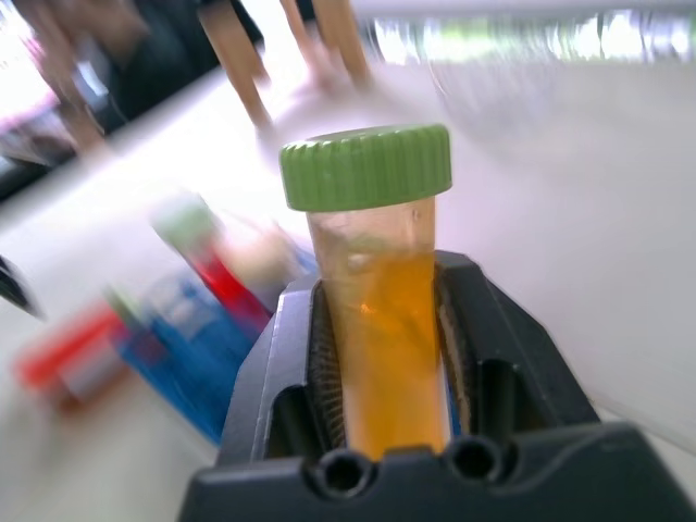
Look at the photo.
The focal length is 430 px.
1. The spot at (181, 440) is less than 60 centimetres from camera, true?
Yes.
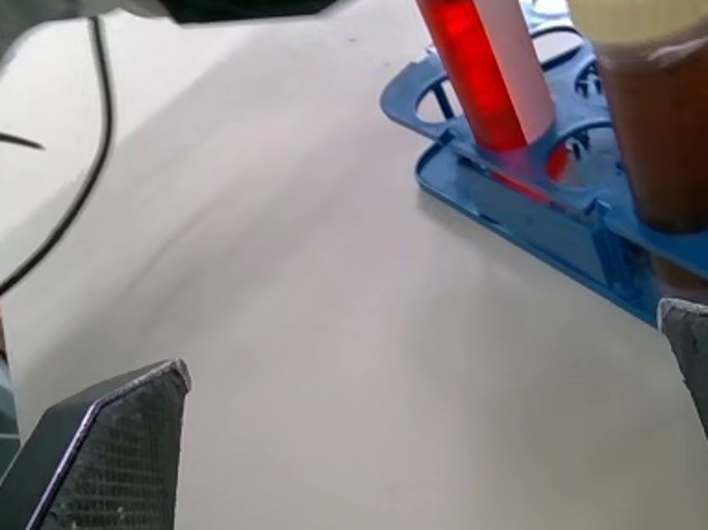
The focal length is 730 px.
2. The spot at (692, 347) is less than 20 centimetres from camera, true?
Yes.
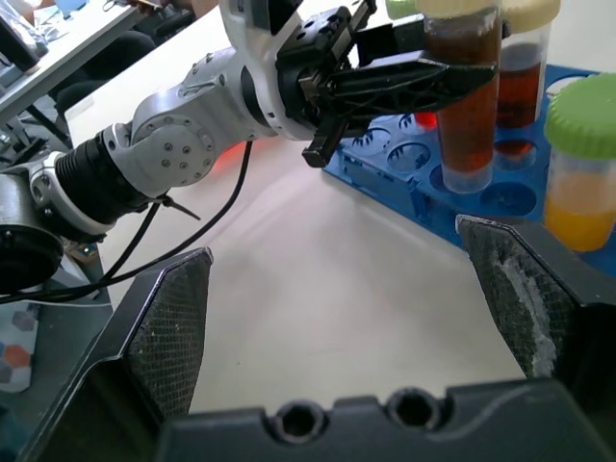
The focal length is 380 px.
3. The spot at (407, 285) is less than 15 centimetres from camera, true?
No.
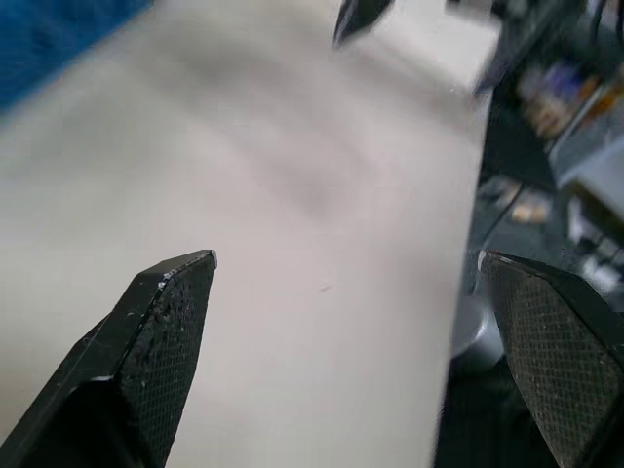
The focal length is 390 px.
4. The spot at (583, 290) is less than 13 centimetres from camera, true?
Yes.
